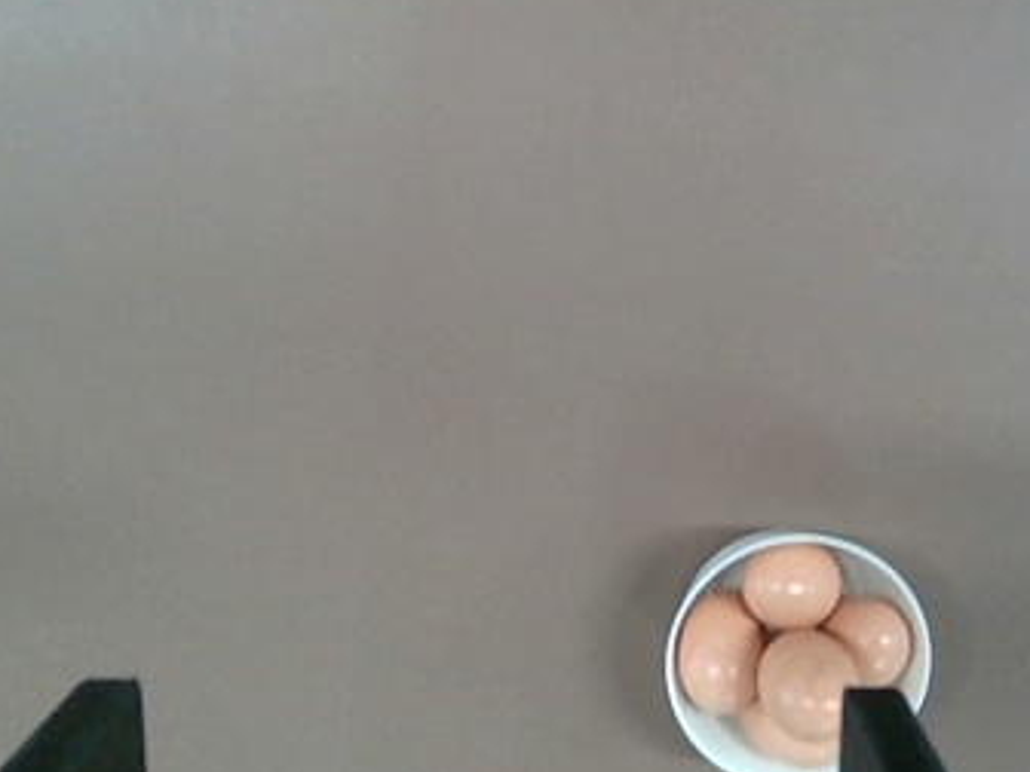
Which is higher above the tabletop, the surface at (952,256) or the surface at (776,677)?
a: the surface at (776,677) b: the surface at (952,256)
a
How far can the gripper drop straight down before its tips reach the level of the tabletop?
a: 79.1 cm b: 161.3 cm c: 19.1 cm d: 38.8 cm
d
